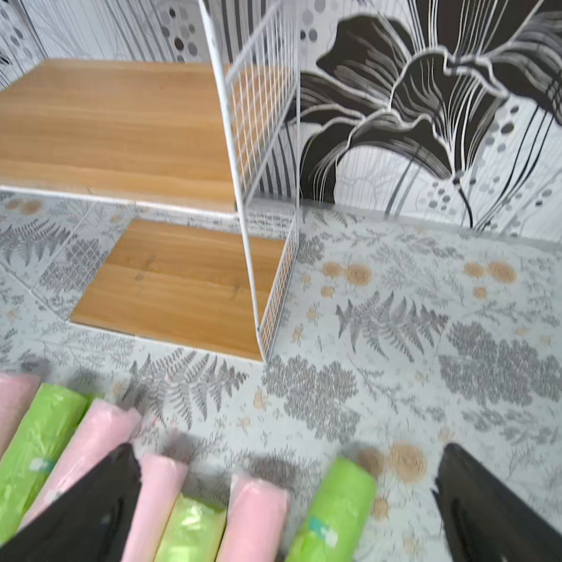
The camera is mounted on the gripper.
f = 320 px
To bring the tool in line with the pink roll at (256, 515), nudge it left.
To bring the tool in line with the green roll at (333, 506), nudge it right.
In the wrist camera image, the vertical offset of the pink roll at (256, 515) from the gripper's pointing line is twenty-three centimetres down.
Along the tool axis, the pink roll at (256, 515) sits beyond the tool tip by eleven centimetres.
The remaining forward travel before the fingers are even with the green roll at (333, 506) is eleven centimetres.
